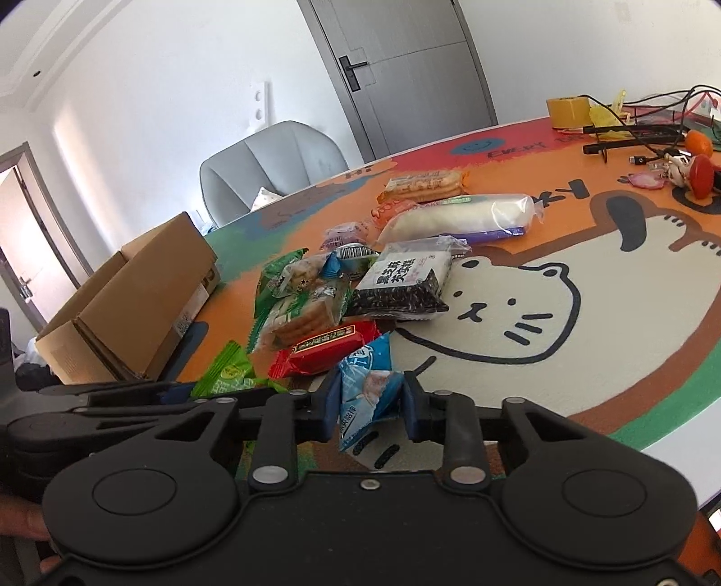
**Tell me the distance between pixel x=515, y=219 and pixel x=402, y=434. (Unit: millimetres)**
174 millimetres

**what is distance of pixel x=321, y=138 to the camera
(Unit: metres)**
0.989 metres

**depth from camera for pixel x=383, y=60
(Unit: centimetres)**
159.3 centimetres

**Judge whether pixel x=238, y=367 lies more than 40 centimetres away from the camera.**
no

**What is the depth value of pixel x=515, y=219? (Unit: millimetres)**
231 millimetres

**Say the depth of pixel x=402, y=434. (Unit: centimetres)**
15.0 centimetres

